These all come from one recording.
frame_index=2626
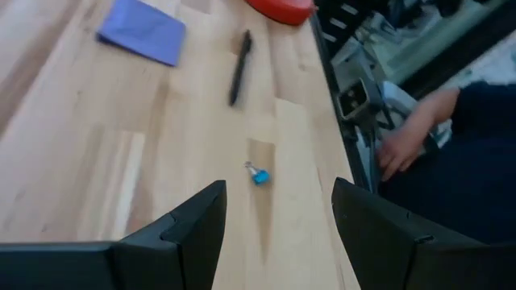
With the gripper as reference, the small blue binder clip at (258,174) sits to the left.
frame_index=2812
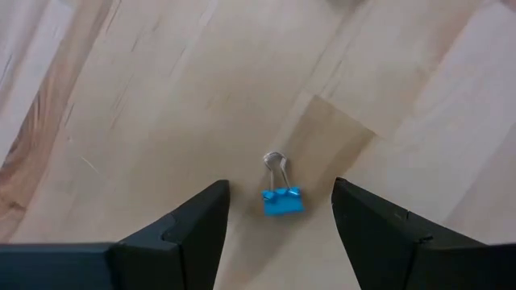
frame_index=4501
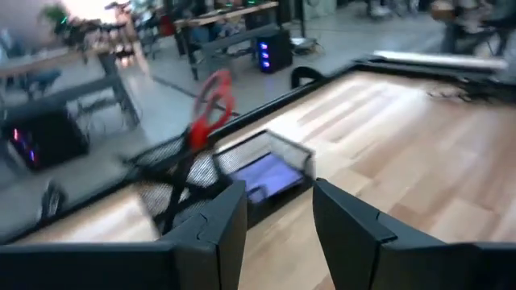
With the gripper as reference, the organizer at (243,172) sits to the left.
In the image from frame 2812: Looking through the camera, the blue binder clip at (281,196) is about 0.11 m away.
